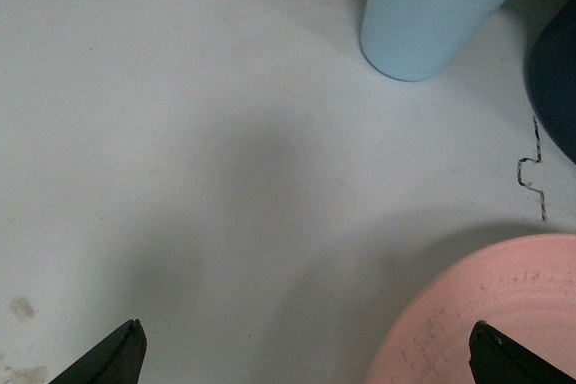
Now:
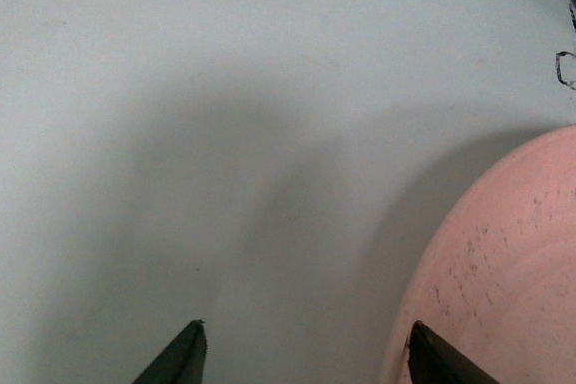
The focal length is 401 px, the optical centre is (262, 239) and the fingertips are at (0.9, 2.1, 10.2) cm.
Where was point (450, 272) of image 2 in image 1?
[414, 341]
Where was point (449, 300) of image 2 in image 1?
[414, 359]
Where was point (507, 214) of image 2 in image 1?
[460, 298]
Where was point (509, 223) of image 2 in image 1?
[462, 304]
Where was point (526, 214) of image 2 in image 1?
[475, 297]
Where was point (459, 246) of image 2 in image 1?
[421, 323]
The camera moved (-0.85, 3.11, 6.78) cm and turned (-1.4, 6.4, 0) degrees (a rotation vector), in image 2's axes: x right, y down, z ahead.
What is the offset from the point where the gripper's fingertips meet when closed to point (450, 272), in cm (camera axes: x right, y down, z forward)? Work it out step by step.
In image 1: (414, 341)
Lens distortion: small
With the camera's turn undone = (414, 341) rotated by (1.4, -6.4, 0) degrees = (364, 327)
Disparity in x = 364 - 450 = -86 px
Pixels from centre = 364 - 262 = 102 px
Depth = (focal length × move right - pixels from centre × move ahead) / disparity = (401 × (-0.85) - 102 × 6.78) / (-86) = (-340.85 - 691.56) / (-86) = -1032.41 / (-86) = 12.0 cm
Right of the camera = (x - centre x) × depth / focal length = (450 - 262) × 12.0 / 401 = 5.6 cm
Down from the camera = (y - centre y) × depth / focal length = (272 - 239) × 12.0 / 401 = 1.0 cm
From the fingertips = (right, down, depth) - fingertips = (5.6, 1.0, 12.0) - (0.9, 2.1, 10.2) = (4.7, -1.1, 1.8) cm
Between the fingers? no
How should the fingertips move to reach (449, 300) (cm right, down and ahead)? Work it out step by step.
In image 1: (414, 359)
Lens distortion: small
With the camera's turn undone = (414, 359) rotated by (1.4, -6.4, 0) degrees = (364, 344)
Disparity in x = 364 - 449 = -85 px
Pixels from centre = 364 - 262 = 102 px
Depth = (focal length × move right - pixels from centre × move ahead) / disparity = (401 × (-0.85) - 102 × 6.78) / (-85) = (-340.85 - 691.56) / (-85) = -1032.41 / (-85) = 12.1 cm
Right of the camera = (x - centre x) × depth / focal length = (449 - 262) × 12.1 / 401 = 5.6 cm
Down from the camera = (y - centre y) × depth / focal length = (300 - 239) × 12.1 / 401 = 1.8 cm
From the fingertips = (right, down, depth) - fingertips = (5.6, 1.8, 12.1) - (0.9, 2.1, 10.2) = (4.7, -0.3, 1.9) cm
Between the fingers? no
